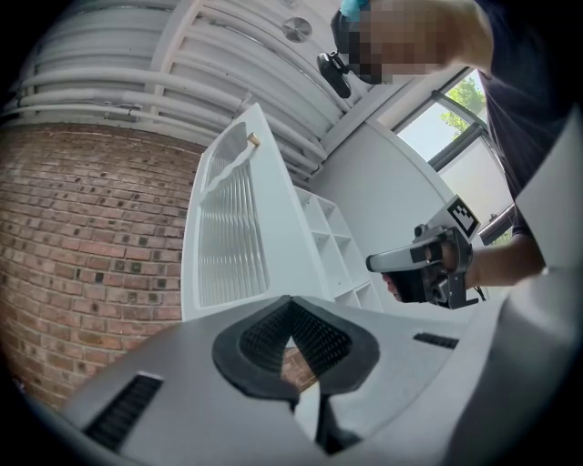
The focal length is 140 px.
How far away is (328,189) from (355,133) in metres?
0.766

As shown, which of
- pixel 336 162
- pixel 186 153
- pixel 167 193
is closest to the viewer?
pixel 167 193

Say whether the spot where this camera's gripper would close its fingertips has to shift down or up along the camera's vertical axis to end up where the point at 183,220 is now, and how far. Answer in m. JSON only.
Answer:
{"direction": "up", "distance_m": 0.108}

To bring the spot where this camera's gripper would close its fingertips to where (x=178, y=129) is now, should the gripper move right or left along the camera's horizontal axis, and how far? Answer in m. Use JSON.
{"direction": "left", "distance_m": 0.878}

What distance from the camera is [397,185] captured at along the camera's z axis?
0.988 meters

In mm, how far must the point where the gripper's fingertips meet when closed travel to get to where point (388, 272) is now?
147

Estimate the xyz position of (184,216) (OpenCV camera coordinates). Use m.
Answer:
(-0.558, -0.080, 0.612)

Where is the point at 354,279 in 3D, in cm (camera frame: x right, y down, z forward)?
(44.2, 33.9, 87.9)

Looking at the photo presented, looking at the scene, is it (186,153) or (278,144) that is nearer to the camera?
(186,153)

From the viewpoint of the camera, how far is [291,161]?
140.1cm

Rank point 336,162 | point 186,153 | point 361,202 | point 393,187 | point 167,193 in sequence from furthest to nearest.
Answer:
1. point 336,162
2. point 361,202
3. point 393,187
4. point 186,153
5. point 167,193

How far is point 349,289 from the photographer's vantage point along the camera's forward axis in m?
0.626

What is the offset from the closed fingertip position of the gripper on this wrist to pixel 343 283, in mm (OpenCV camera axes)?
(271, 224, 566)

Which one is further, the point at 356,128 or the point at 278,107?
the point at 356,128

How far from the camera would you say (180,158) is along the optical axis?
74.2 cm

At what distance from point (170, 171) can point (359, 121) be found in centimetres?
184.1

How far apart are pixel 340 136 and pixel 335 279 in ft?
5.110

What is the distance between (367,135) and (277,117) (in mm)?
993

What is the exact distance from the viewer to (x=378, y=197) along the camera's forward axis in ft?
3.658

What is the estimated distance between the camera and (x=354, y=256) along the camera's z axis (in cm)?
92.6

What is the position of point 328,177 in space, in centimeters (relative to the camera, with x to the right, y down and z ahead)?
(45.3, -66.5, 158.2)

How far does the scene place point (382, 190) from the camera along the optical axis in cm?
109.3

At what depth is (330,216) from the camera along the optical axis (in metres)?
1.119

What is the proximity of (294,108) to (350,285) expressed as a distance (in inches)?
65.73

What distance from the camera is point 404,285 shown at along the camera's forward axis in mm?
163

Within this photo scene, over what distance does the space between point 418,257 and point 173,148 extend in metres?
1.346

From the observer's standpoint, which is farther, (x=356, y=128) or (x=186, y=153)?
(x=356, y=128)
